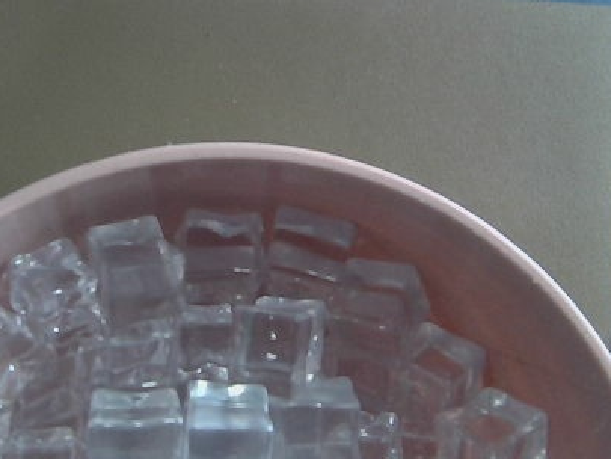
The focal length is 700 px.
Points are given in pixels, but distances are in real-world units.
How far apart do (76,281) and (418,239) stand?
0.306 ft

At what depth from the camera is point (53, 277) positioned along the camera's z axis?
7.37 inches

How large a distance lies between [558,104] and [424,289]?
104mm

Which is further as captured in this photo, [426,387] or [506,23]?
[506,23]

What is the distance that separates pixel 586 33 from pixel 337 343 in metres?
0.152

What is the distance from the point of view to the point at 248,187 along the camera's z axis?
0.177 meters

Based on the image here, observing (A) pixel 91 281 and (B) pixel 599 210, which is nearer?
(A) pixel 91 281

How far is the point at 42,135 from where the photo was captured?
0.775 feet

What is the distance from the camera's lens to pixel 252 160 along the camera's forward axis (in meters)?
0.151

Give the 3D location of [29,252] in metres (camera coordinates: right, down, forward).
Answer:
(-0.074, 0.006, 0.182)

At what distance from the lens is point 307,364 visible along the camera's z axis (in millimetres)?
202

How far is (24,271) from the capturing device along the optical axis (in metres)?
0.182

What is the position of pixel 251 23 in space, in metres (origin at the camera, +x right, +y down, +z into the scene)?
(-0.019, -0.073, 0.245)

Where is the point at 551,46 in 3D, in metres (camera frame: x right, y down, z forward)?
(0.090, -0.067, 0.262)

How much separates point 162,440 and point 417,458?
74 mm

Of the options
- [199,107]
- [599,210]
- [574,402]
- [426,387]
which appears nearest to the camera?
[574,402]

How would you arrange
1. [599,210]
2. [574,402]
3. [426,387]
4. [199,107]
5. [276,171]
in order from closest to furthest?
[276,171] → [574,402] → [426,387] → [199,107] → [599,210]

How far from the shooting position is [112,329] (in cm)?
19.3

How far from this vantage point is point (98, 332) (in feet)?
0.631

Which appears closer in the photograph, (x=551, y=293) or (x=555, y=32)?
(x=551, y=293)

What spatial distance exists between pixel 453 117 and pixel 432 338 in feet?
0.292

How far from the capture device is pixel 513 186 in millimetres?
263

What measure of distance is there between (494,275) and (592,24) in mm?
140
